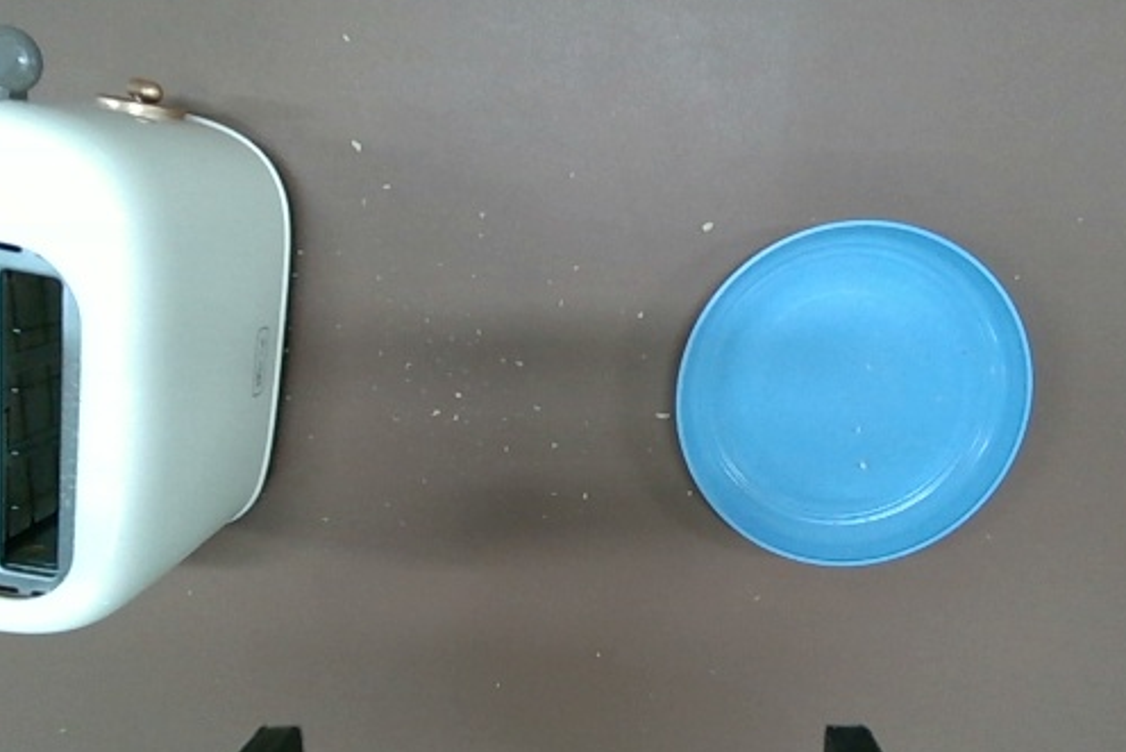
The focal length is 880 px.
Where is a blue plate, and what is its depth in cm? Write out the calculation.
Location: (854, 389)
Edges: (677, 393), (1031, 393)
Size in pixels = 1031 - 677 = 354 px
Real size ≈ 20.0 cm
Distance from the camera = focal length * real size / size in pixels = 880 * 20.0 / 354 = 49.7 cm
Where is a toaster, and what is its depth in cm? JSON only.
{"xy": [112, 230], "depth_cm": 33.1}
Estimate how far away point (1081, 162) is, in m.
0.48
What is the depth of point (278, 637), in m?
0.56
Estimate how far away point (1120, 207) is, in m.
0.48
